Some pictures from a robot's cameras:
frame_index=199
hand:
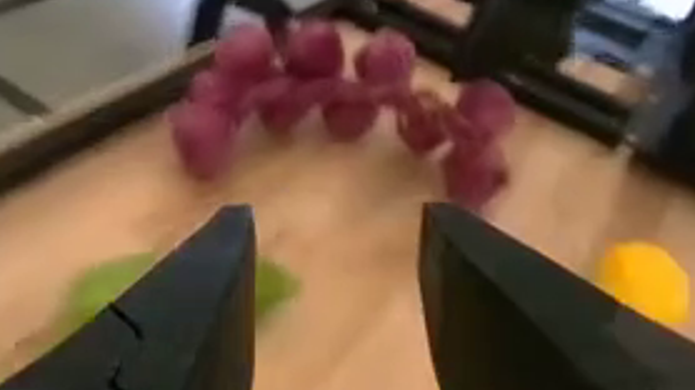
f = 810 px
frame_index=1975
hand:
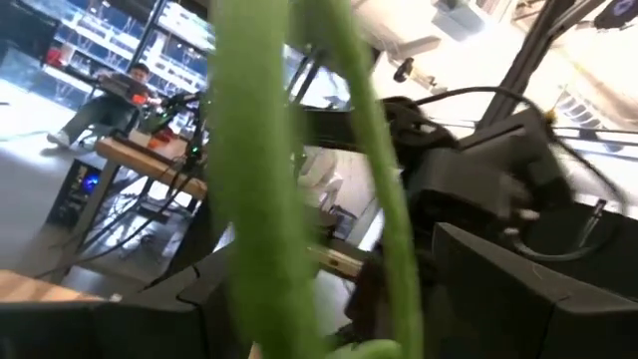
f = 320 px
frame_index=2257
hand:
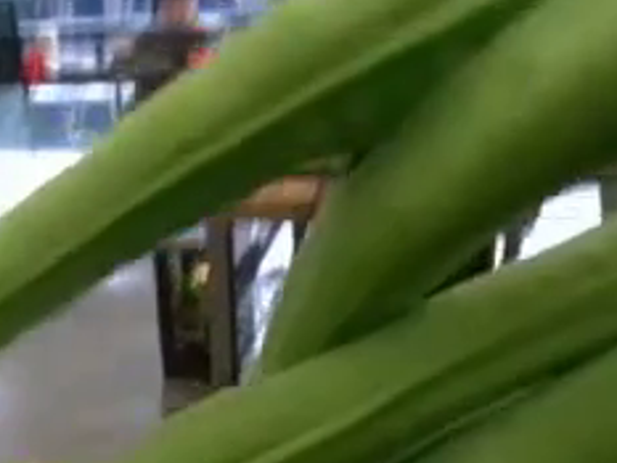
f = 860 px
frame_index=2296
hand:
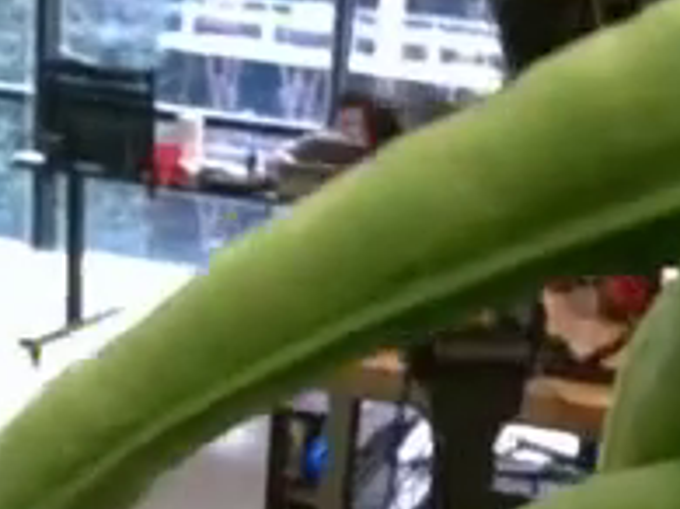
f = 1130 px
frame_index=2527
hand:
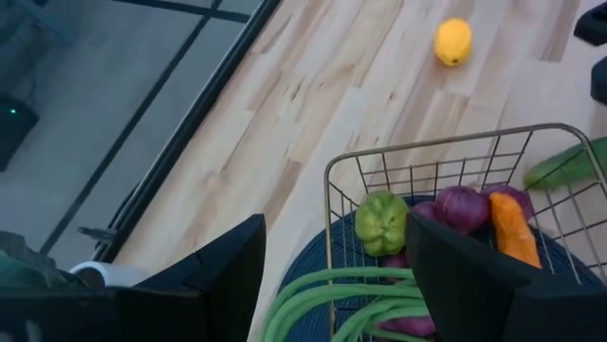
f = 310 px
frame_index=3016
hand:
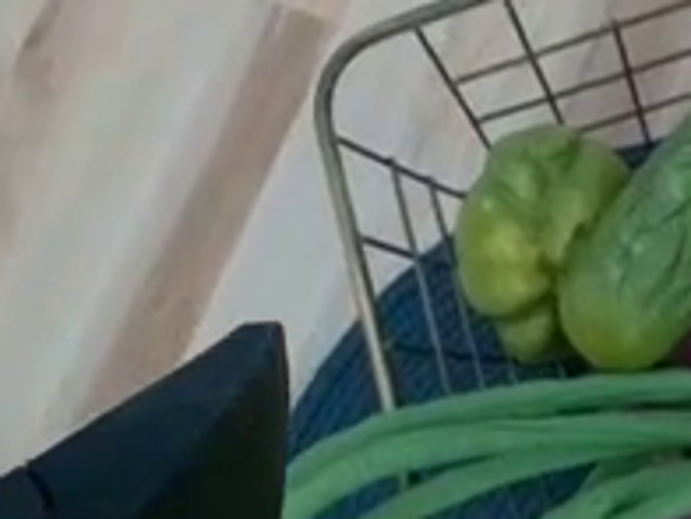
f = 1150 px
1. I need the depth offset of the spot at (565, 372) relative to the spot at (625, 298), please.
0.059 m.
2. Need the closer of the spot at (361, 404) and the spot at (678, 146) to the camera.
The spot at (678, 146).
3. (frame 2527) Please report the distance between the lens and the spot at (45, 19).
2.401 m.
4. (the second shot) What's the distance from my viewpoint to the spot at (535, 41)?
0.525 m.
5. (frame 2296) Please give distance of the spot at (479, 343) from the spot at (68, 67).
4.344 m.
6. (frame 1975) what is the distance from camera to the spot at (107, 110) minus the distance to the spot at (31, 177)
0.875 m.
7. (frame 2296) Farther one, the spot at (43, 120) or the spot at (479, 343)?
The spot at (43, 120).
